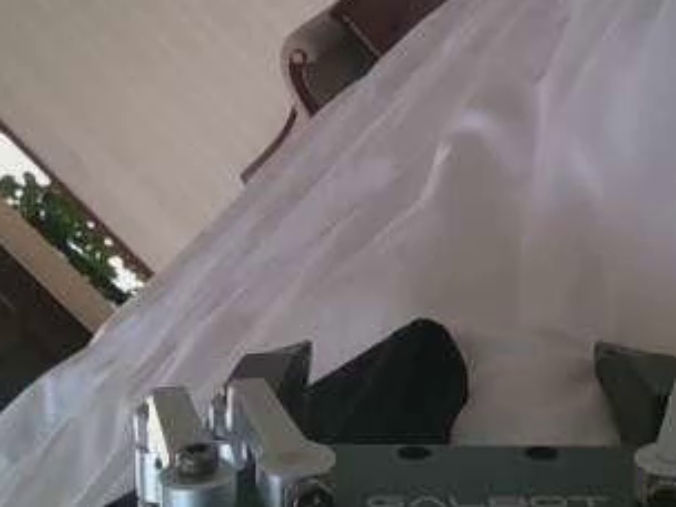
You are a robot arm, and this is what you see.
- Say the depth of pixel <38, 301>. In feet, please. Return JSON.
- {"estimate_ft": 17.1}
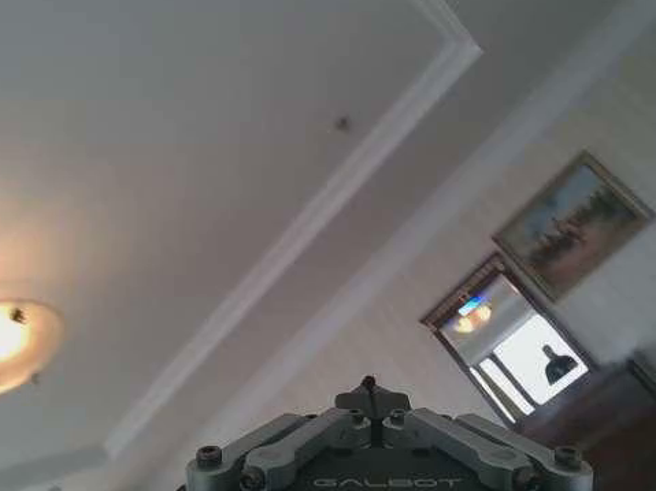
- Say the depth of pixel <240, 428>. In feet, please. Return JSON.
- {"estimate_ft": 14.9}
